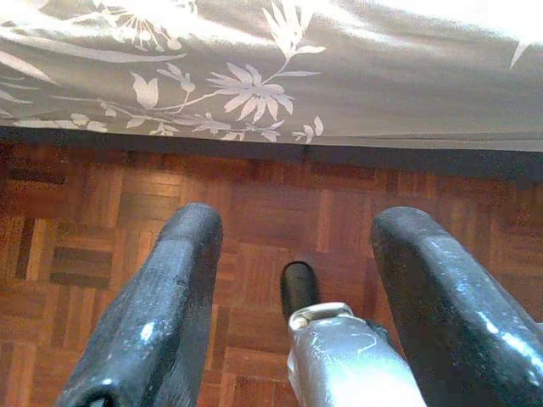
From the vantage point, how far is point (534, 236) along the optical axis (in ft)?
2.23

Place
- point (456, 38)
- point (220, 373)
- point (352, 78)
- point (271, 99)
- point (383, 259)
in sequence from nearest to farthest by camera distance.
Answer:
point (383, 259)
point (456, 38)
point (352, 78)
point (271, 99)
point (220, 373)

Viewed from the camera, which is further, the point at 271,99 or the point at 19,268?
the point at 19,268

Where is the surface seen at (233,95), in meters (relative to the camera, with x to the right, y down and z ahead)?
(-0.040, -0.117, 0.367)

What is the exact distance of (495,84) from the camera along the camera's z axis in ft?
0.98

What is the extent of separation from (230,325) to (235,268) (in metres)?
0.11

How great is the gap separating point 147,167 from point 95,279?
0.25 metres

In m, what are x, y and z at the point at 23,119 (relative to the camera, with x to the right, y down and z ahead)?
(-0.336, -0.114, 0.462)

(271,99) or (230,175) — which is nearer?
(271,99)

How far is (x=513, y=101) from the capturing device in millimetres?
317

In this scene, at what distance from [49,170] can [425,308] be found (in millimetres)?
834

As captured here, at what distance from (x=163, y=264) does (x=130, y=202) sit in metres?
0.70

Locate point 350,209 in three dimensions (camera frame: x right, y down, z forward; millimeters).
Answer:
(163, 12, 694)

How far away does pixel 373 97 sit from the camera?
34.1 cm

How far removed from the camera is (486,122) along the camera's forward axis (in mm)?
354

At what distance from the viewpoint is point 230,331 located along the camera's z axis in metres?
0.68

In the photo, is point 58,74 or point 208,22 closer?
point 208,22

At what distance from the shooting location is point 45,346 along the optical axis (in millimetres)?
692

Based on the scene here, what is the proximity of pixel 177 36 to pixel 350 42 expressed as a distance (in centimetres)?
15.1

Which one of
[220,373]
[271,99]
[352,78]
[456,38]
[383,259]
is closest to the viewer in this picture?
[383,259]

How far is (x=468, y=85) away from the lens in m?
0.30

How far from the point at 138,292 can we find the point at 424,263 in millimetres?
57

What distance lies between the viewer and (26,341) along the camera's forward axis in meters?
0.69
